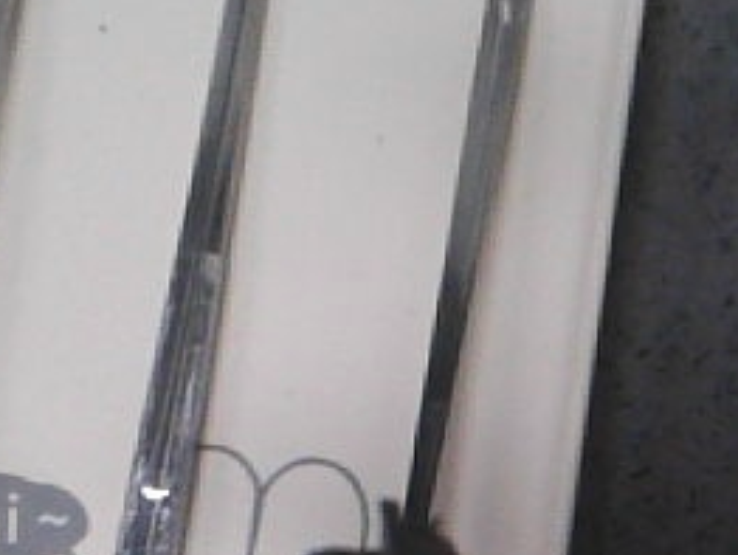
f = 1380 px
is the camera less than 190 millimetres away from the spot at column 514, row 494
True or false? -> false
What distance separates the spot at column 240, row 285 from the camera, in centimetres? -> 28.8 centimetres
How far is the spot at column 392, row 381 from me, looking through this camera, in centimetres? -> 28.2 centimetres
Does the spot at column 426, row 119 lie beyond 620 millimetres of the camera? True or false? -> false
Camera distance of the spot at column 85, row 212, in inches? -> 11.5 inches
